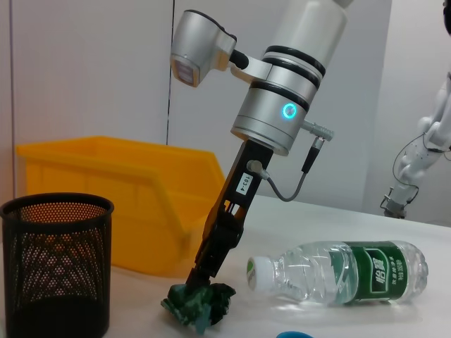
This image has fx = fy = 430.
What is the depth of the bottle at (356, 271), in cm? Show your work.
Actual size ≈ 17.8 cm
Edges: (247, 273), (428, 271)
Size in the image = √((428 − 247)² + (273 − 271)²) = 181 px
Depth = focal length × actual size ÷ size in the image = 430 × 17.8 ÷ 181 = 42.3 cm
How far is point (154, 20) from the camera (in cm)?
77.4
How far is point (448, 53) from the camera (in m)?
2.134
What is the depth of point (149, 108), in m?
0.800
